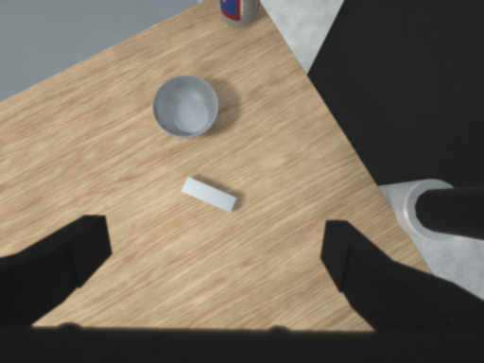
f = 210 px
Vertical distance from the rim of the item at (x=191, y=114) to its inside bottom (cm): 3.3 cm
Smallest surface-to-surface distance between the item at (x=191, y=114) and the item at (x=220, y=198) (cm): 5.4 cm
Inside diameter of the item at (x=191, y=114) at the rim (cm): 8.9 cm
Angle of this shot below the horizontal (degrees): 84°
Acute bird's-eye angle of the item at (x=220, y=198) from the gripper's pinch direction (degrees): 22°
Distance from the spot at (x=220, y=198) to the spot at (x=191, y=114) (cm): 13.9 cm
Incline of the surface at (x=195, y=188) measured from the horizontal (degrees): 0°
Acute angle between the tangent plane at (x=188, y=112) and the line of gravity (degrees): 90°
